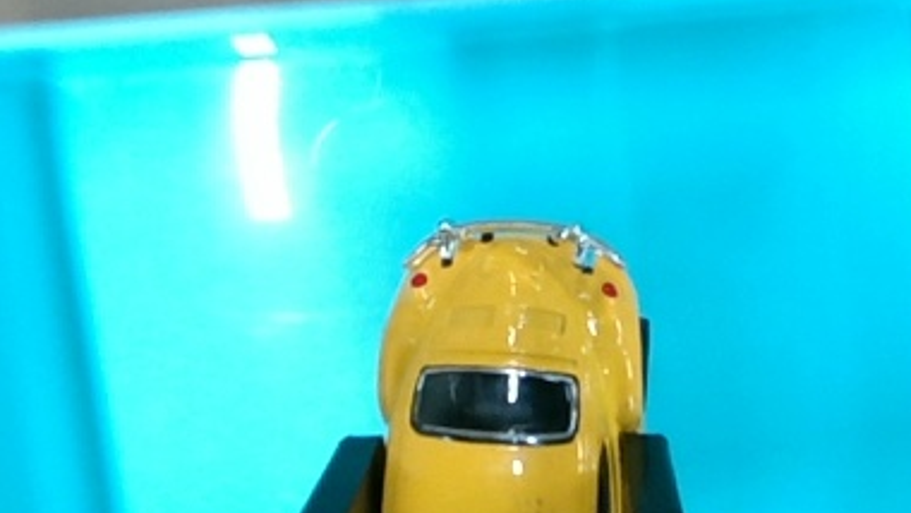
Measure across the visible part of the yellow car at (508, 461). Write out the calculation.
Physical size: about 3.6 cm
Opposite edges: (387, 461), (619, 461)
Size in the image = 619 - 387 = 232 px
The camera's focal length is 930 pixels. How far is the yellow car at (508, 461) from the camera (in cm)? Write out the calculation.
Distance = focal length * physical size / size in the image = 930 * 3.6 / 232 = 14.4 cm
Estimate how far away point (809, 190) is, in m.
0.332
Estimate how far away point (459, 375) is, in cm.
14.2
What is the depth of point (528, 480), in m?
0.138
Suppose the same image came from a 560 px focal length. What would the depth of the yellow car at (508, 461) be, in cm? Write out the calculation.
Distance = focal length * physical size / size in the image = 560 * 3.6 / 232 = 8.7 cm
